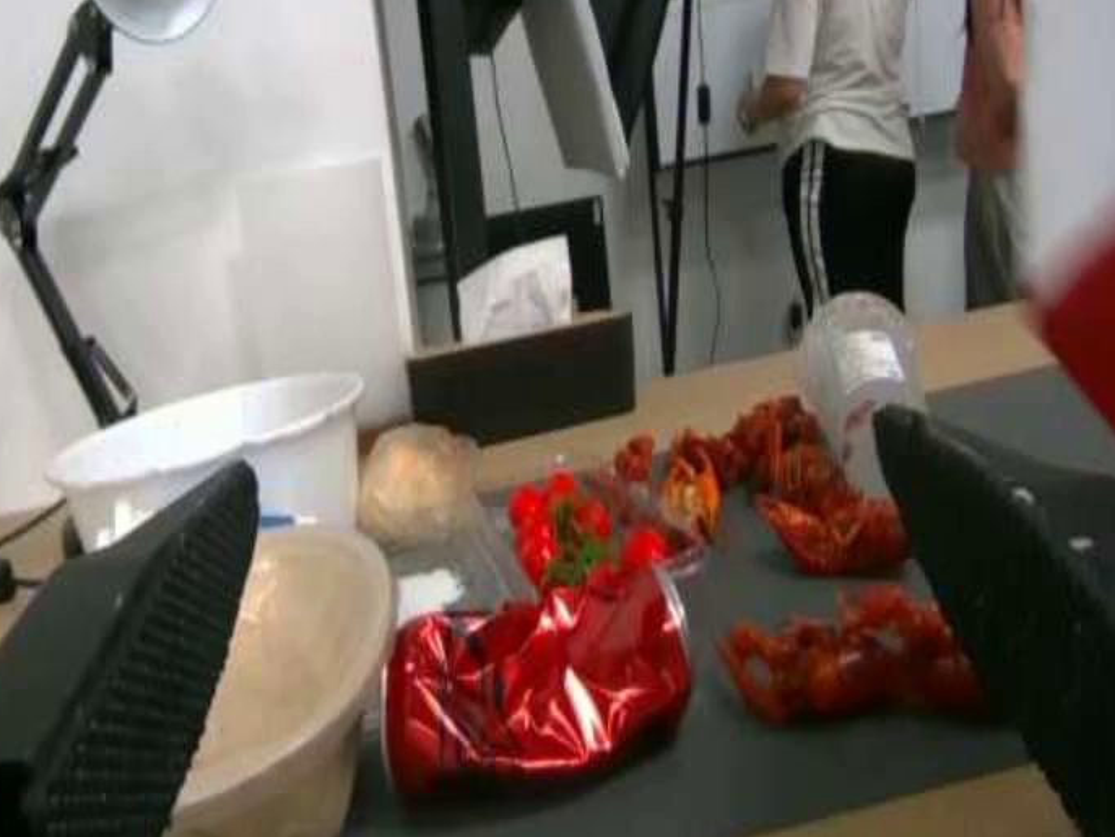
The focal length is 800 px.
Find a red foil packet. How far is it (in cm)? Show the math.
Pixel: (535, 693)
Edges: (383, 716), (690, 660)
Apparent size = sqrt((690 - 383)**2 + (716 - 660)**2) = 312 px
Physical size ~ 12.5 cm
Depth = focal length * physical size / apparent size = 800 * 12.5 / 312 = 32.1 cm
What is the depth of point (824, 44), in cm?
205.3
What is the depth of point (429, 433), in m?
0.60
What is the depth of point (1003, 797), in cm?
28.1
